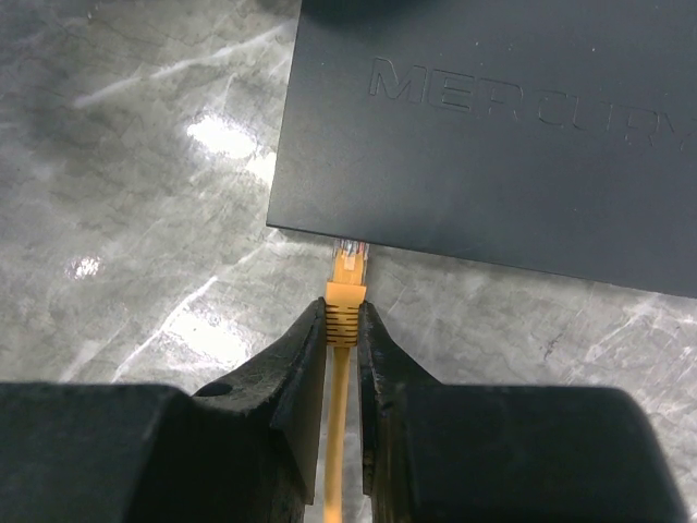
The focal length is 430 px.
What's the camera's distance to point [518, 371] (meters)?
=> 0.161 m.
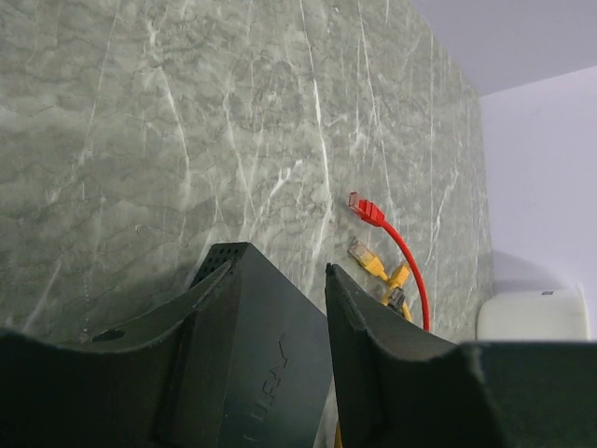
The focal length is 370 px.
What's the camera's distance to point [188, 389] (meters)?
=> 0.080 m.
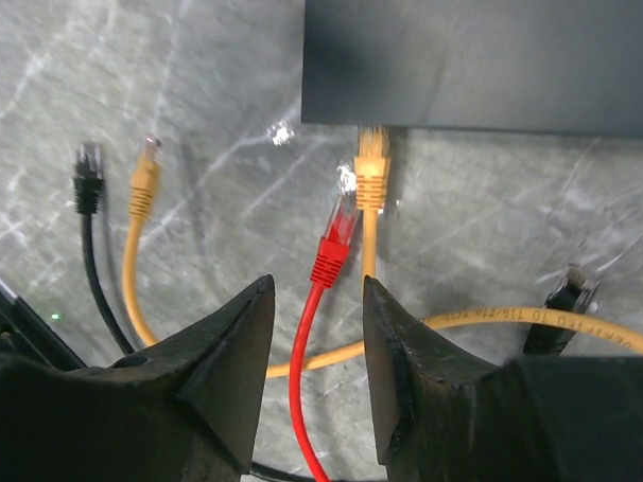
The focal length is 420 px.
What's the camera's distance to point [129, 32] (meters)?
=> 0.227 m.
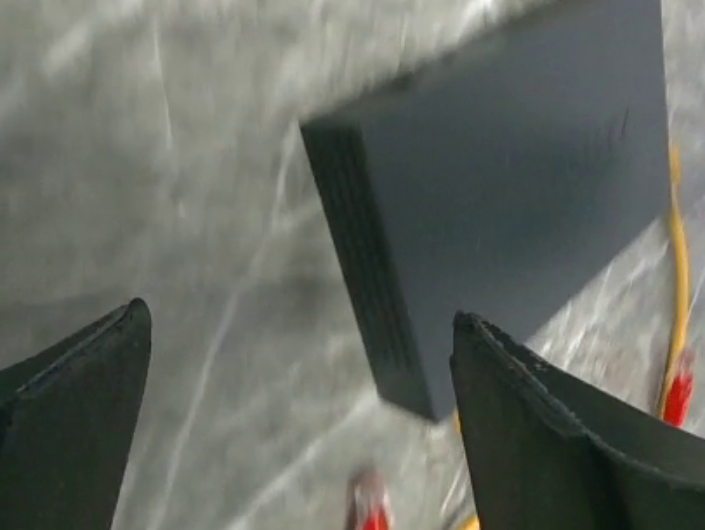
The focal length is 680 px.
What's the camera's distance to point [96, 70] (meters)?
=> 0.147 m.
